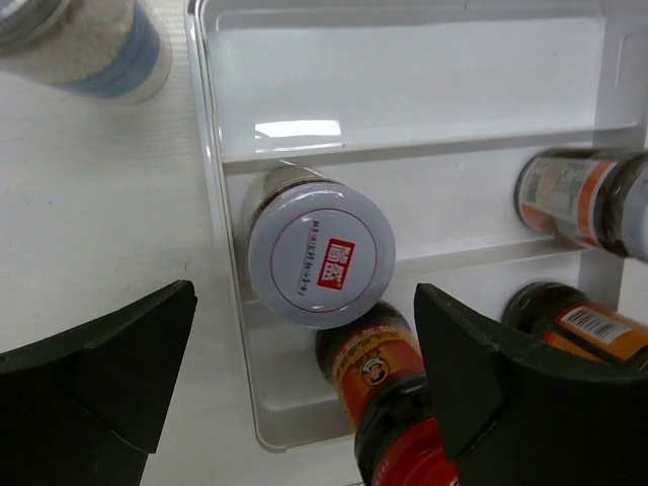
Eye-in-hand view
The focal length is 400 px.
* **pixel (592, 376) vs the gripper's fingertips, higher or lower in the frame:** lower
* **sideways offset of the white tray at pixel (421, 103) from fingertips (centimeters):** right: 7.1
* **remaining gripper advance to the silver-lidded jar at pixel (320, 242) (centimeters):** 2.0
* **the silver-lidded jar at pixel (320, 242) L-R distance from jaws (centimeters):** right: 0.7
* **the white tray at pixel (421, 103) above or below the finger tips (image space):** above
